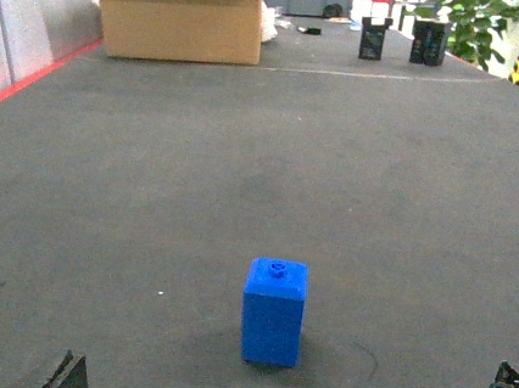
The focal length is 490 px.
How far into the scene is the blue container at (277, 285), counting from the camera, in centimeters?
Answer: Close to 35.9 cm.
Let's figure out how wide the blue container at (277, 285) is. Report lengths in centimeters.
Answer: Maybe 4.4 cm.
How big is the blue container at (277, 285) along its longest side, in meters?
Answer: It's about 0.083 m long.
